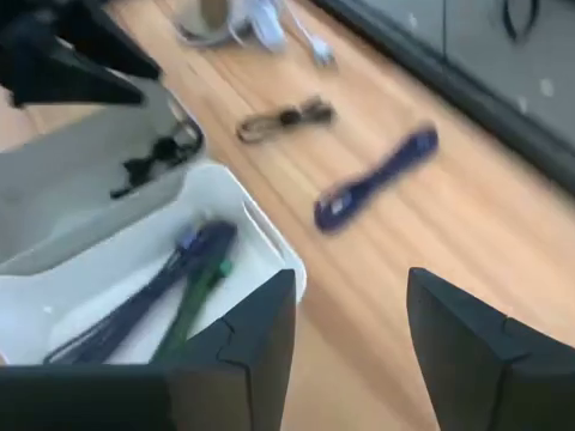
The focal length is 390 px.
Q: Checking: how far is the spot at (548, 296) from my camera right now?
A) 311 mm
B) 495 mm
A: A)
Q: how far is the spot at (557, 26) from the spot at (548, 296) in real life
A) 1462 mm
B) 2140 mm
A: B)
Q: I'm trying to figure out if the spot at (236, 317) or the spot at (296, 109) is closer to the camera. Which?
A) the spot at (296, 109)
B) the spot at (236, 317)
A: B)
Q: Camera-wise, the spot at (557, 26) or the spot at (102, 177), which is closer?
A) the spot at (557, 26)
B) the spot at (102, 177)
A: B)
Q: What's the camera depth reading for the spot at (483, 371)?
A) 65 mm
B) 104 mm
C) 40 mm
D) 25 mm
A: A)
Q: Estimate the distance between the camera and the spot at (551, 70).
A) 1671 mm
B) 3388 mm
C) 6869 mm
A: A)
